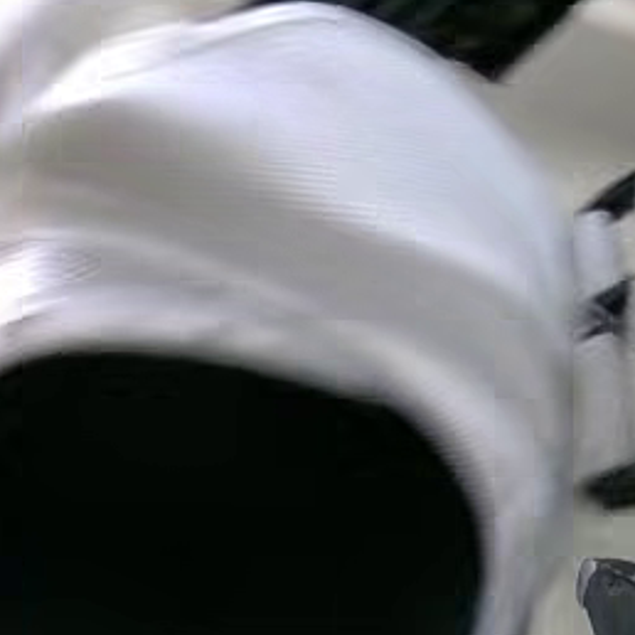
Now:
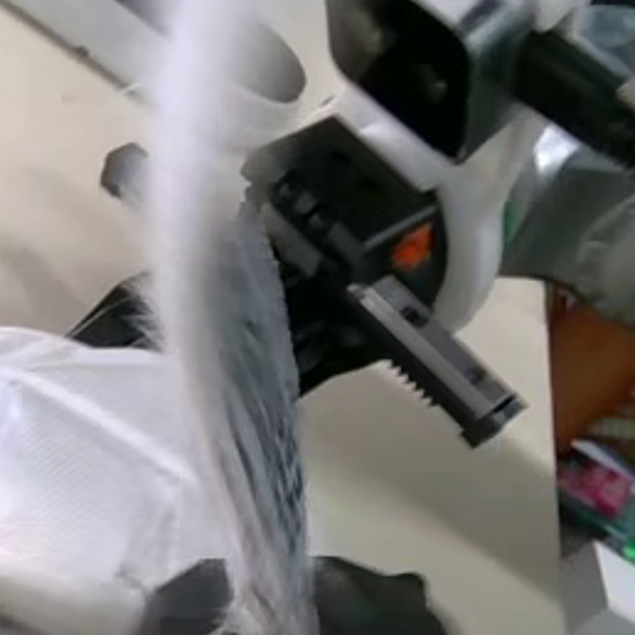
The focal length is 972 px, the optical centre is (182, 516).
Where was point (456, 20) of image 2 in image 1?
out of view
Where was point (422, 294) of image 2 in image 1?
out of view
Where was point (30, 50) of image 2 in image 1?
out of view
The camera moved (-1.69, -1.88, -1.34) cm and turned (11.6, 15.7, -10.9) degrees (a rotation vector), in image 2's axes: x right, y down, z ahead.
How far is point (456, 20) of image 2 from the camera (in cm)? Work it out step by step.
In image 1: out of view, so can't triangulate
Depth by eye ≈ 16.4 cm
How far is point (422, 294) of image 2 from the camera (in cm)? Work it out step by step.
In image 1: out of view, so can't triangulate
Depth by eye ≈ 22.0 cm
